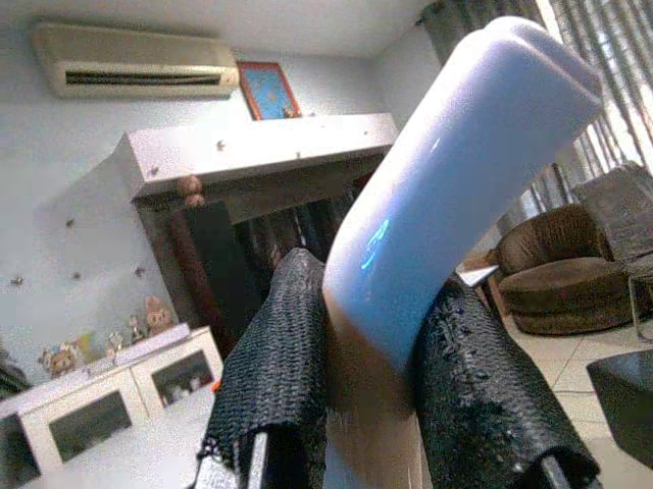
Question: Can you tell if the light blue grip at pixel 459,173 is more than 10 centimeters away from the camera?
Answer: No.

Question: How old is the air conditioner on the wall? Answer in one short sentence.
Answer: The photo can't show how old the air conditioner is.

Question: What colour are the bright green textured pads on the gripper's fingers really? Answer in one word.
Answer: Black

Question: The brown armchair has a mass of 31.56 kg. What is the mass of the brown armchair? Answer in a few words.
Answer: 31.56 kg

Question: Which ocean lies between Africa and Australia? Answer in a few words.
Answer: The Indian Ocean

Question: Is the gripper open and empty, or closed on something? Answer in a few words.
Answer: Closed on an object

